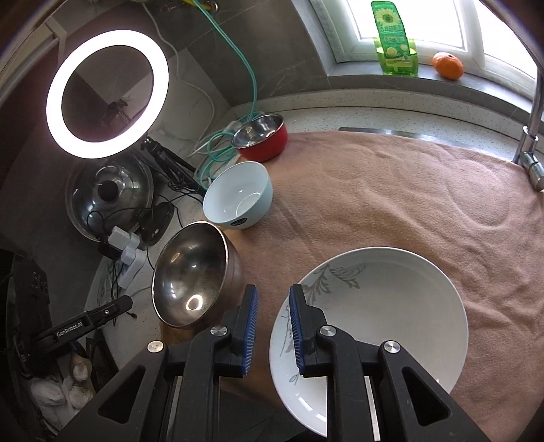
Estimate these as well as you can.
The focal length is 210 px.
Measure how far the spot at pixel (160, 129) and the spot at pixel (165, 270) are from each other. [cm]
~40.5 cm
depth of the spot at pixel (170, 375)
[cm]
~6.1 cm
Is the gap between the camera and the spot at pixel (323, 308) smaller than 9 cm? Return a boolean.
False
